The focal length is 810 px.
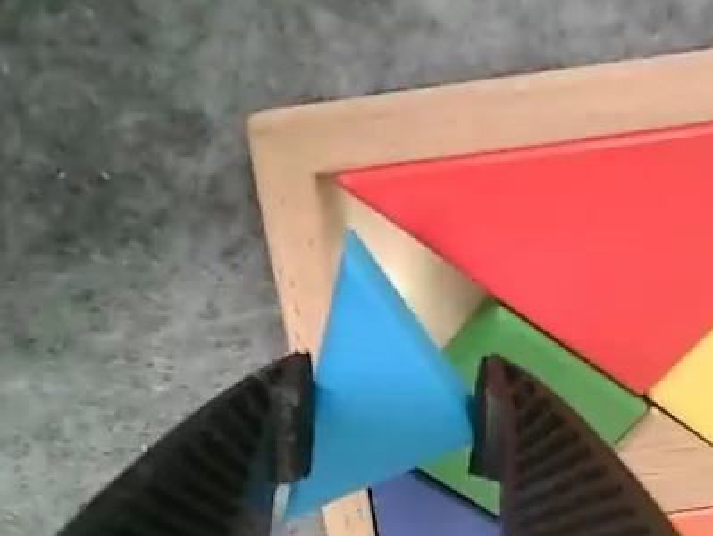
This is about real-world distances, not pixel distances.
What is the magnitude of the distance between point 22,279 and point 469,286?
7.8 centimetres

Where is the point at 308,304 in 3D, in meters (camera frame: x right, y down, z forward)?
(-0.008, 0.006, 0.137)

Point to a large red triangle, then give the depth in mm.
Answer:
(654, 226), 133 mm

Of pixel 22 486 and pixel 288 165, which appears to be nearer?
pixel 288 165

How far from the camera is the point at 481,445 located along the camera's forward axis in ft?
0.361

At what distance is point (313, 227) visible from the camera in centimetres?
13.3

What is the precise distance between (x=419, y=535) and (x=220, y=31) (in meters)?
0.099

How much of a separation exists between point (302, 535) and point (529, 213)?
3.28 inches

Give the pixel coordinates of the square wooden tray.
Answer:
(293, 172)

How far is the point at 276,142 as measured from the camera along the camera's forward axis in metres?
0.126

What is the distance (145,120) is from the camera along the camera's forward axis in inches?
5.25

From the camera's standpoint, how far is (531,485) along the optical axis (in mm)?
96

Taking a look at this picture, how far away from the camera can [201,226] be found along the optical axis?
0.463 feet

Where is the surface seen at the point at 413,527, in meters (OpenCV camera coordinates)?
(0.011, 0.050, 0.157)

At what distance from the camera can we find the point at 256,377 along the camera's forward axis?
0.378ft

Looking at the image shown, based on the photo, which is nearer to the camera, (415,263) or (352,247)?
(352,247)

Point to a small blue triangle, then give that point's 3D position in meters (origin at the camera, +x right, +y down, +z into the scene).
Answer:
(372, 379), at (0.002, 0.016, 0.117)

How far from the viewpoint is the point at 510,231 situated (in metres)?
0.134

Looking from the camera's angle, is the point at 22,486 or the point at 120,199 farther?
the point at 22,486

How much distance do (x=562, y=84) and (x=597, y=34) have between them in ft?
0.038
